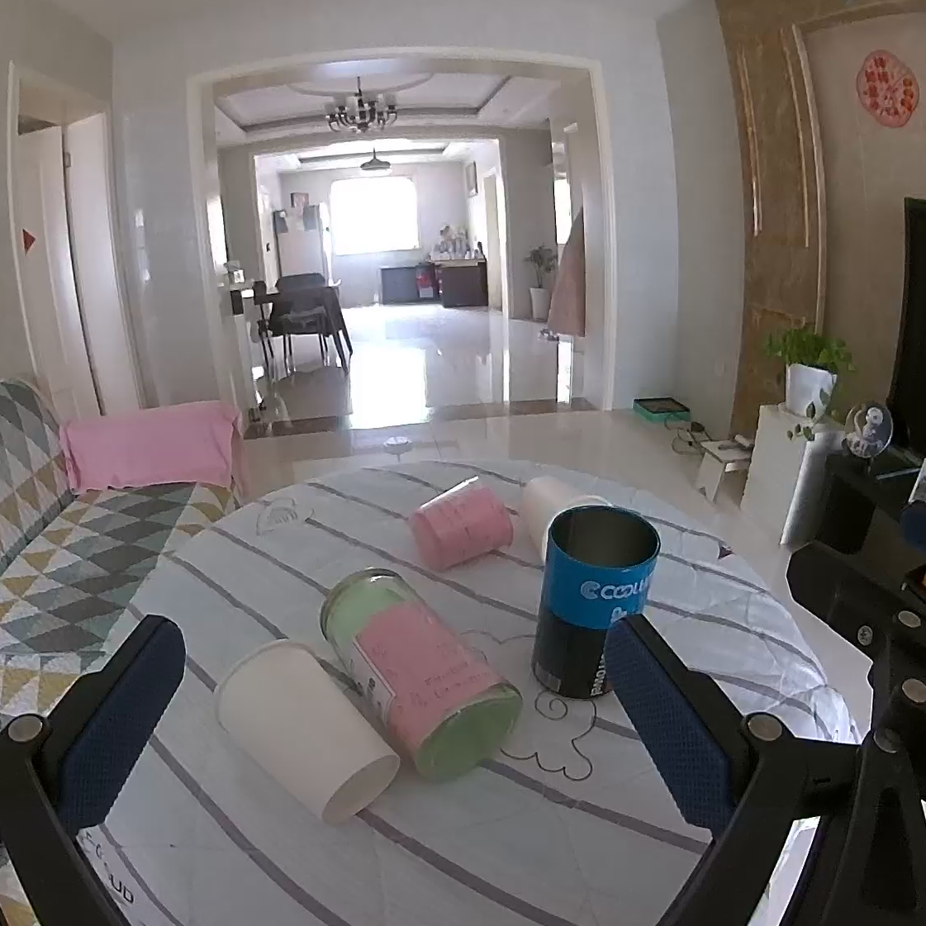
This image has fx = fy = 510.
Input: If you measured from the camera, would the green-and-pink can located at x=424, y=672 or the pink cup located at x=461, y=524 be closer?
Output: green-and-pink can
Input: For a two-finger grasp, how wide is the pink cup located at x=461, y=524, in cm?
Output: 8.2
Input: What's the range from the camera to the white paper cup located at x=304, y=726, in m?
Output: 0.224
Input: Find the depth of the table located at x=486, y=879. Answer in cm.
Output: 18.3
